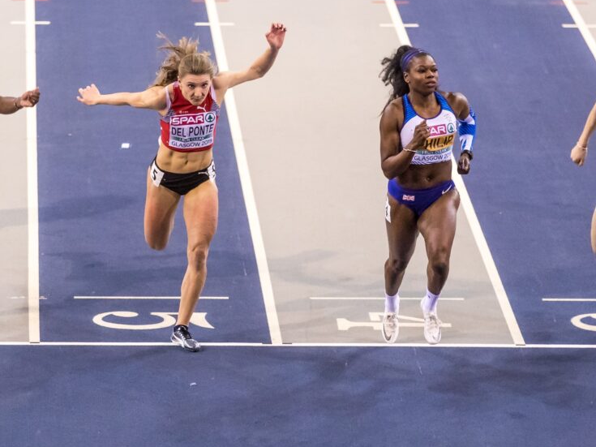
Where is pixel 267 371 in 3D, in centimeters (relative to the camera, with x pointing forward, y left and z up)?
(1950, 20, -97)

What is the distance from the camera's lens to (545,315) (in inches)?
844

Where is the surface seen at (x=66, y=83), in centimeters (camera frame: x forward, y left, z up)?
(2802, 220, 132)

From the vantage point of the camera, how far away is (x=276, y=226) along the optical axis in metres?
24.0

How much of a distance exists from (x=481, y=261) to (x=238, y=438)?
5931mm

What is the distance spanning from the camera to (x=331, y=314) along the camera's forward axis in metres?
21.5

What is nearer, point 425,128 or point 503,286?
point 425,128

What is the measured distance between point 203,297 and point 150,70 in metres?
7.09

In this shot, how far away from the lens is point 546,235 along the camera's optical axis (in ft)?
77.9

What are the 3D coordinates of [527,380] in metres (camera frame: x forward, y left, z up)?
(19.38, -1.51, -1.03)

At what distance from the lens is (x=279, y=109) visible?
27.8 metres

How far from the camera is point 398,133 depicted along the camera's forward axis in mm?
18706

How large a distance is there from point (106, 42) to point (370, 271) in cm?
750

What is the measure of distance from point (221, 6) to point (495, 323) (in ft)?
34.5

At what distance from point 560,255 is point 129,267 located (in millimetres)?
3424

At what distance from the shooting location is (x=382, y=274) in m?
22.7

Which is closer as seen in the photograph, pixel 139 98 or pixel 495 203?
pixel 139 98

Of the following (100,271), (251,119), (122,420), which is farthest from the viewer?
(251,119)

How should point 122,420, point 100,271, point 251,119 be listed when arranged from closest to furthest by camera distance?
point 122,420
point 100,271
point 251,119

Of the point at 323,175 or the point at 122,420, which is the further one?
the point at 323,175

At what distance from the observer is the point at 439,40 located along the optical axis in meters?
30.0

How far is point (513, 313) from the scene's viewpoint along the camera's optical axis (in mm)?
21523

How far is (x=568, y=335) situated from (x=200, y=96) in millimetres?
3419
